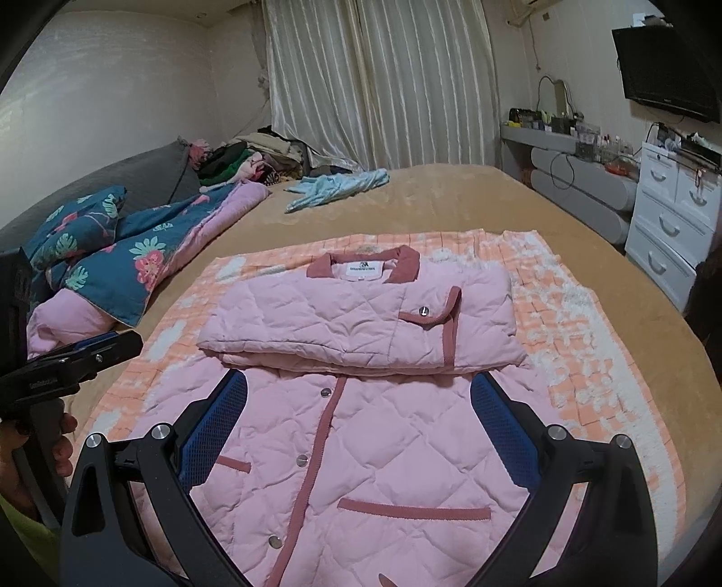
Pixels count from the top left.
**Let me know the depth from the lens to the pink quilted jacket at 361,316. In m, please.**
0.382 meters

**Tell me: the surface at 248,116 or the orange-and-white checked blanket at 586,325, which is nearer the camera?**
the orange-and-white checked blanket at 586,325

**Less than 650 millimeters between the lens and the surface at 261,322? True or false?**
true

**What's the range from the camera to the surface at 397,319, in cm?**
37.5 centimeters

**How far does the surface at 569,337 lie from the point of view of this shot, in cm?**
34.2 centimeters

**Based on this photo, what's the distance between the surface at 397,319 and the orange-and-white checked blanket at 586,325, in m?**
0.332 meters

